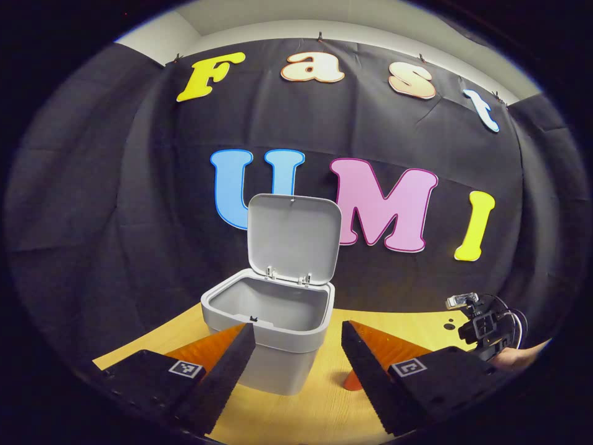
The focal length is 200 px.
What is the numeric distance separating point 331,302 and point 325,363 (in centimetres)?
30.9

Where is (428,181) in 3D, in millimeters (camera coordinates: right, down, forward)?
(422, -154, 520)

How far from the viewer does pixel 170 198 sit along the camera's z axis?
0.72 meters

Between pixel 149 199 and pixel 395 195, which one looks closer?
pixel 395 195

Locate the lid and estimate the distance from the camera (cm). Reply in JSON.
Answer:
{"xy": [293, 235], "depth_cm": 39.5}

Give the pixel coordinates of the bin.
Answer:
(267,321)

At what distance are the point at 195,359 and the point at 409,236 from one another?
2.199 ft

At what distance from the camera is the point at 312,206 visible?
0.37m

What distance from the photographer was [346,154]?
0.56 m

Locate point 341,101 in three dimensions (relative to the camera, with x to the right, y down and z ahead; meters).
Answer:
(0.142, -0.449, 0.515)

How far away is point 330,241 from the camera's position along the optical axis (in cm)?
38.1

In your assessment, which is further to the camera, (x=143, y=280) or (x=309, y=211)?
(x=143, y=280)

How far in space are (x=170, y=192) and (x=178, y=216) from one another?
0.12 m

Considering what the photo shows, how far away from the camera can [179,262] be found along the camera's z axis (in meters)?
0.82

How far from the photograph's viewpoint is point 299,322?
42.7cm

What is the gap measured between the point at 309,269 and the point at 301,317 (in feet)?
0.50

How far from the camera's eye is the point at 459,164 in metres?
0.47

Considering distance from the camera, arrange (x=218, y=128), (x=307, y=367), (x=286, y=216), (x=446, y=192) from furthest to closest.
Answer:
(x=218, y=128)
(x=446, y=192)
(x=286, y=216)
(x=307, y=367)

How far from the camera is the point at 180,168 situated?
685 millimetres
